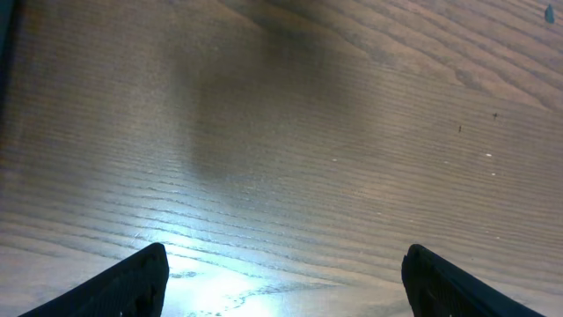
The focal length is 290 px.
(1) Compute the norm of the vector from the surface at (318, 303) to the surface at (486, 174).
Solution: Roughly 18.4 cm in a straight line.
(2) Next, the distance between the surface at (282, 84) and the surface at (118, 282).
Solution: It's about 17.0 cm.
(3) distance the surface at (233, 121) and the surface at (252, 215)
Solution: Roughly 7.0 cm.
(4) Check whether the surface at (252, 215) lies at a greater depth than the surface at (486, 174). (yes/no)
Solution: No.
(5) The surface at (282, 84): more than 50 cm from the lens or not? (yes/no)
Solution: No.
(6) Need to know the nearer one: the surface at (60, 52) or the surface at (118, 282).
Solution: It's the surface at (118, 282).
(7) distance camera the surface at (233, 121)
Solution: Close to 20.6 cm.
